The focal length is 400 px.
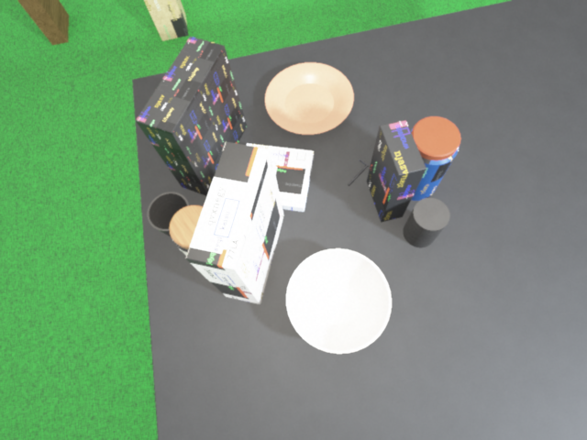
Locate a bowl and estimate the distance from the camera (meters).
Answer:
[338, 301], 0.661 meters

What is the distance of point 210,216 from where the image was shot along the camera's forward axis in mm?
491

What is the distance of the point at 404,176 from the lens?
0.559 m

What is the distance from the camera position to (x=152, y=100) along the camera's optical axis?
0.582m

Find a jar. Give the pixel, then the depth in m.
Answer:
[435,151], 0.586 m

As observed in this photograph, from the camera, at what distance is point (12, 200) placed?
151.1cm

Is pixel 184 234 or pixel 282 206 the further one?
pixel 282 206

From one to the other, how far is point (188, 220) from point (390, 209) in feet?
1.059

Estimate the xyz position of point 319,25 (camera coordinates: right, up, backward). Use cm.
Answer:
(11.4, 85.0, -175.3)

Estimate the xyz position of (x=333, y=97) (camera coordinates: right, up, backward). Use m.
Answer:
(0.081, 0.248, -0.816)

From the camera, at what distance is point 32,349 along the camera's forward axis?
1296mm

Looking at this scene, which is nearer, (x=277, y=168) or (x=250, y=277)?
(x=250, y=277)

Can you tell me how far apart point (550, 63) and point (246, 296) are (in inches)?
30.21

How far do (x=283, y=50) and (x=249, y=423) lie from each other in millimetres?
728

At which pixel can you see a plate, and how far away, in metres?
(309,98), 0.819 metres

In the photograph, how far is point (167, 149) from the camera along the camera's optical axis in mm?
622

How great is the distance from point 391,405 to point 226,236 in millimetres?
364

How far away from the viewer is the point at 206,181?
0.718 m

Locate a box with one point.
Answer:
(394, 170)

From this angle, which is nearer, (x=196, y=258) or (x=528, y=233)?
(x=196, y=258)

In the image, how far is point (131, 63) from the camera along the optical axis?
1733 mm
